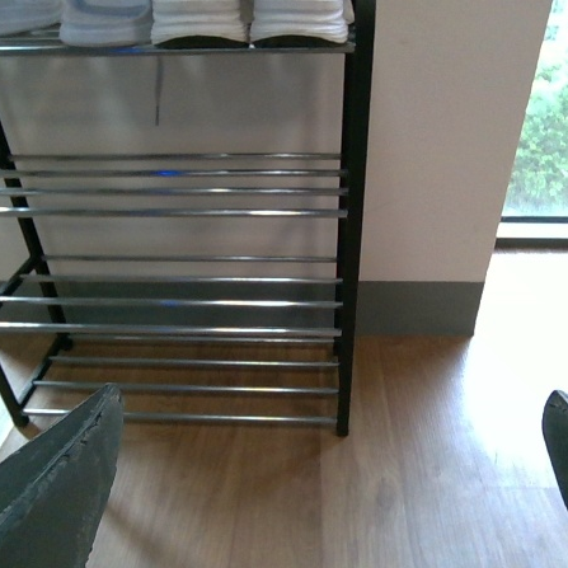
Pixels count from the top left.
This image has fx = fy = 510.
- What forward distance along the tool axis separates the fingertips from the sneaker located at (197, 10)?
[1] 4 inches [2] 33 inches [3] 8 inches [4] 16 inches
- 4
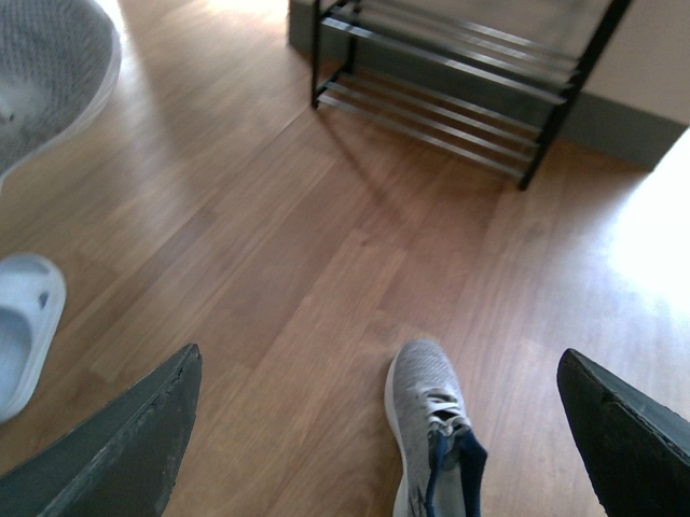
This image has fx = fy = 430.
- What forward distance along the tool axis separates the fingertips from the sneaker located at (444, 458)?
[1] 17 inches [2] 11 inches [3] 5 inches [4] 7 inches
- 4
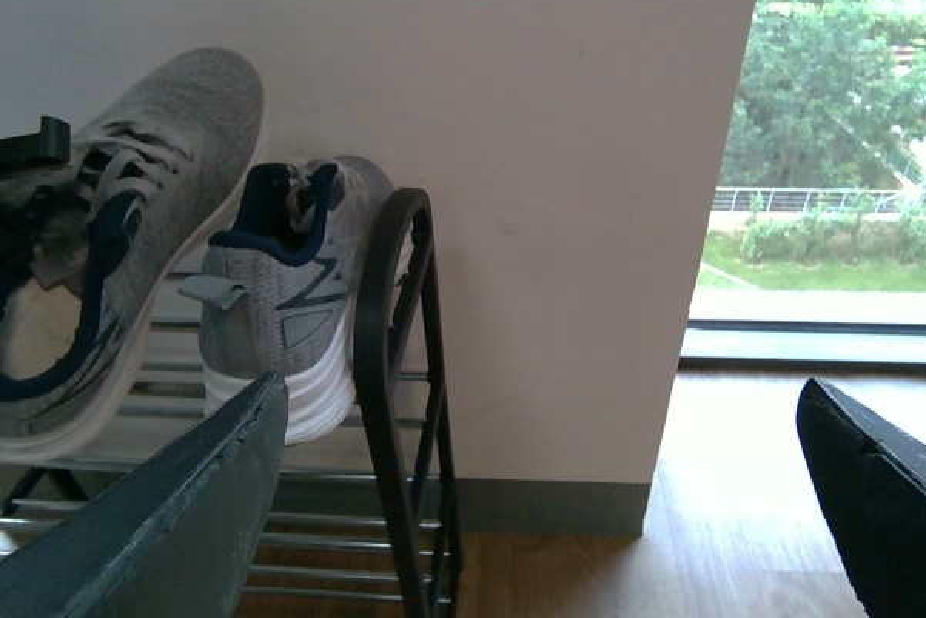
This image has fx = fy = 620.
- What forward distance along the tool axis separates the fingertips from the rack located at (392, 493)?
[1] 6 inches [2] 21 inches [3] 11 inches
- 1
